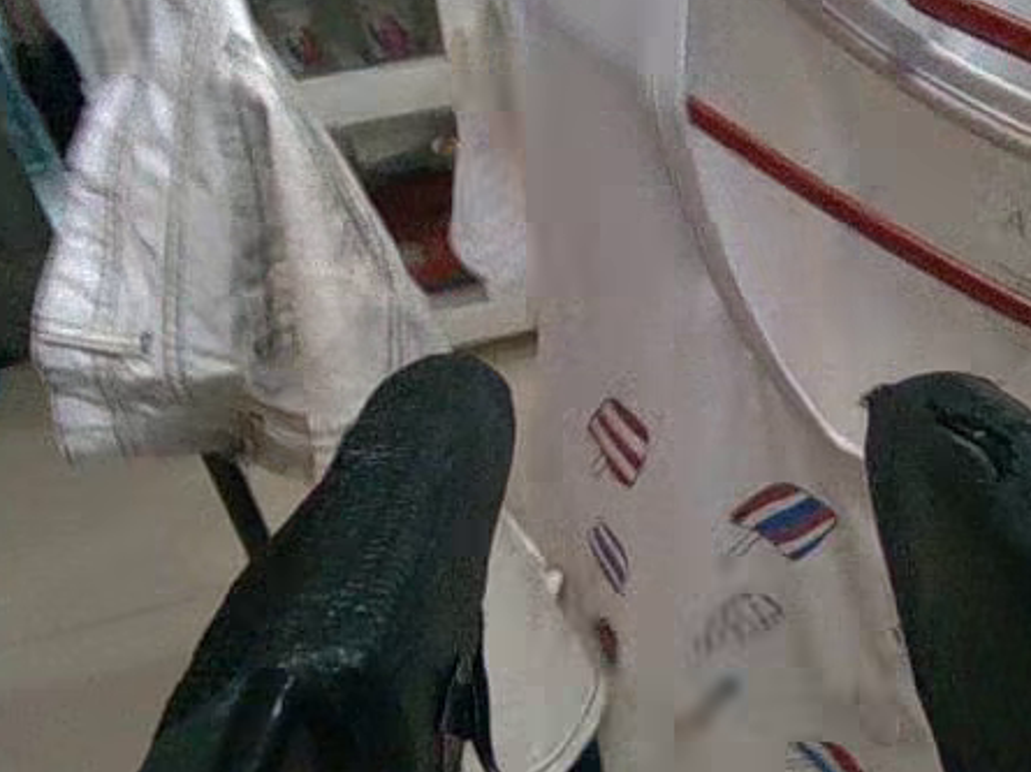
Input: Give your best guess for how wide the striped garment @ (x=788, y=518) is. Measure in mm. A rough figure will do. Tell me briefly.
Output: 27 mm or so.
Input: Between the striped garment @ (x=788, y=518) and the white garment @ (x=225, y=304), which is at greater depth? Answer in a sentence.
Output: The white garment is deeper.
